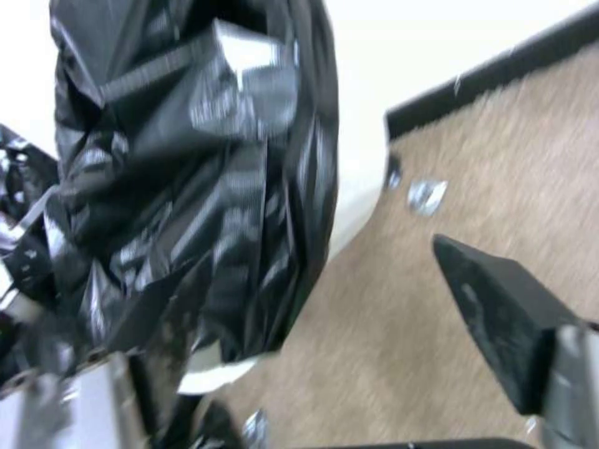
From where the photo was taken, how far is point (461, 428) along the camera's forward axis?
37.2cm

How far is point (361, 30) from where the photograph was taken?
0.45m

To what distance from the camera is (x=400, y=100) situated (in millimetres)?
533

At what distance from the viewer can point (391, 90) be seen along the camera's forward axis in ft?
1.71

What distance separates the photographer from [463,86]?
48.9cm

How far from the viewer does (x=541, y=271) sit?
0.37 metres

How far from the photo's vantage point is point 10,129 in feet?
1.94
